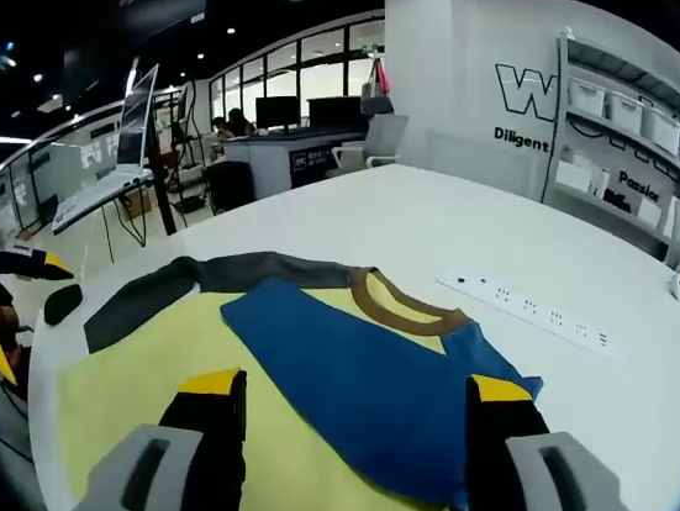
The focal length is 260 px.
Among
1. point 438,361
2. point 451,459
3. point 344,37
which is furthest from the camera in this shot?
point 344,37

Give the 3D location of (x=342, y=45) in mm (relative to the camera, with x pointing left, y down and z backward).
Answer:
(5, -2981, -2792)

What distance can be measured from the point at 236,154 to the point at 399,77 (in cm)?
175.8

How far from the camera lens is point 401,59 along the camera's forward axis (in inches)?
74.77

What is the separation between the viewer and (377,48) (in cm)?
255.2

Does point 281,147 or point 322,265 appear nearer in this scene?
point 322,265

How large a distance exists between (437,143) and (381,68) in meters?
1.696

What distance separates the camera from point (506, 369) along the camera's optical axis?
18.8cm

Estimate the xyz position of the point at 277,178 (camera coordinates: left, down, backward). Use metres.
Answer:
(0.533, -0.649, -2.082)

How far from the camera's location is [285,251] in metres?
0.386

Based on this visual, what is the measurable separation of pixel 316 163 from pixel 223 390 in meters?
2.205

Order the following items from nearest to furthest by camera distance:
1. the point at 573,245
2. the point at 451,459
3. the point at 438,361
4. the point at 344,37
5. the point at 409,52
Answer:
the point at 451,459
the point at 438,361
the point at 573,245
the point at 409,52
the point at 344,37

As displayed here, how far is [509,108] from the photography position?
166.9 cm

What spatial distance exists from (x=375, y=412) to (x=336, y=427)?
0.032m

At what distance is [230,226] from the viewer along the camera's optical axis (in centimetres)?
47.4

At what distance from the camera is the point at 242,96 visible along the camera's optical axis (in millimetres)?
4454

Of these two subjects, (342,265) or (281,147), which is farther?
(281,147)

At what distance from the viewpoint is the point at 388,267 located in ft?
1.142

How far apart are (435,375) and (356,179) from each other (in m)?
0.636

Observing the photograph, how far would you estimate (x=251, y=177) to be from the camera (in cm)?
229.4

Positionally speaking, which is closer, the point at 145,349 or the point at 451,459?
the point at 451,459

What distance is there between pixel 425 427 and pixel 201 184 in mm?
4407

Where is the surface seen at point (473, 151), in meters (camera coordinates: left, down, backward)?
(-0.491, -0.391, -0.821)
